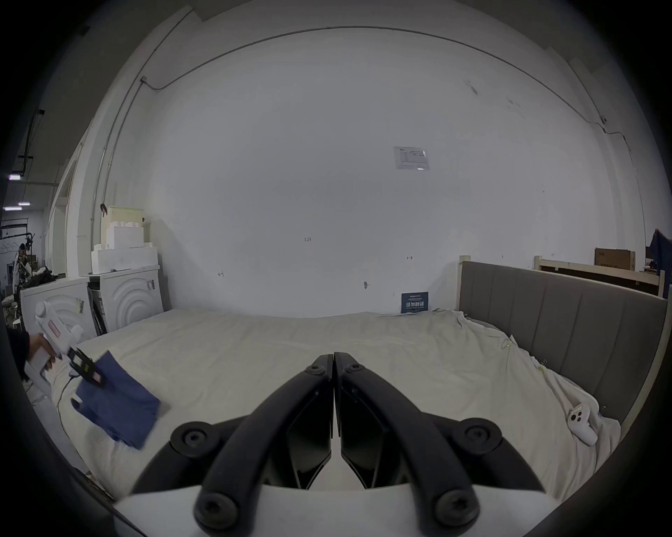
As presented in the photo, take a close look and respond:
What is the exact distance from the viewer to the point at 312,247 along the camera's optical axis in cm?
117.0

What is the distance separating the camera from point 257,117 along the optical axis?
1.091 metres

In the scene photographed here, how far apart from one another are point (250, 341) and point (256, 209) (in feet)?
2.654

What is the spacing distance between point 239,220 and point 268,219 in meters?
0.213

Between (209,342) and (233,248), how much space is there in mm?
674

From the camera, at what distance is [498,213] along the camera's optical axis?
105.8 cm

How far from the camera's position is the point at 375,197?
3.670 ft

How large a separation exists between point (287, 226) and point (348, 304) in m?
0.601

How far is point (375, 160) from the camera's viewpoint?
1093mm

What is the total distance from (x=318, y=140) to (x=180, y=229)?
1.231m

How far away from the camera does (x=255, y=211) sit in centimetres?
116.8

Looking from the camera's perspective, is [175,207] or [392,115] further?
[175,207]

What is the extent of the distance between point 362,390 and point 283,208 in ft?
3.978

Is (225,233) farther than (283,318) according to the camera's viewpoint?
Yes

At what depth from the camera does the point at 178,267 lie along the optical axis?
125.8 centimetres

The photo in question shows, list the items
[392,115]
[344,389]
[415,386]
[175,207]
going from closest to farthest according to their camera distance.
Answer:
1. [344,389]
2. [415,386]
3. [392,115]
4. [175,207]

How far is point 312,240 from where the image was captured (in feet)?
3.824

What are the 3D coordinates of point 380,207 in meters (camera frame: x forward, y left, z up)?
(1.123, -0.262, 0.366)

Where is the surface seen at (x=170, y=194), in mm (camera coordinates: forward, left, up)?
(1203, 1389, 626)

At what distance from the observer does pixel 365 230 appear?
114.2 cm

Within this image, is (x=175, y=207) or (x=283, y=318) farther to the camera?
(x=175, y=207)

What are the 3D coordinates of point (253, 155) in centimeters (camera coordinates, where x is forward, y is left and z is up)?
(112.7, 55.8, 77.1)

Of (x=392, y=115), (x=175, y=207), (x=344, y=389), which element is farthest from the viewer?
(x=175, y=207)
